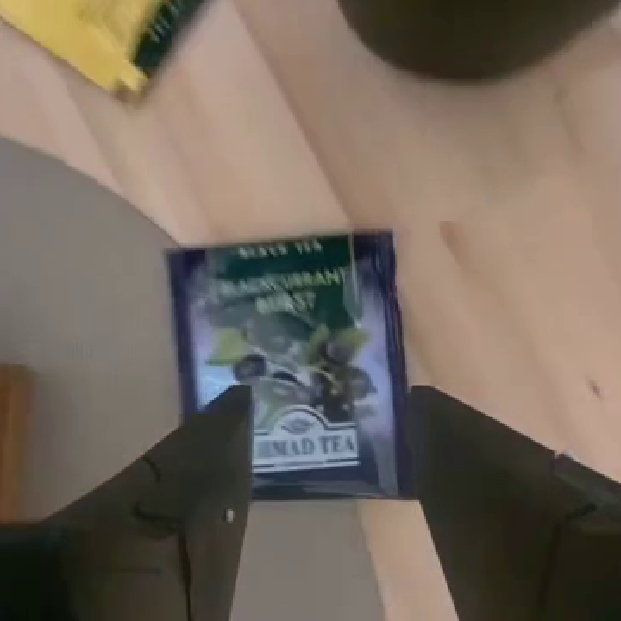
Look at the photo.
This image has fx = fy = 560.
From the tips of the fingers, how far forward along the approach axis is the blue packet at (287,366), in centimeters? About 4.9 cm
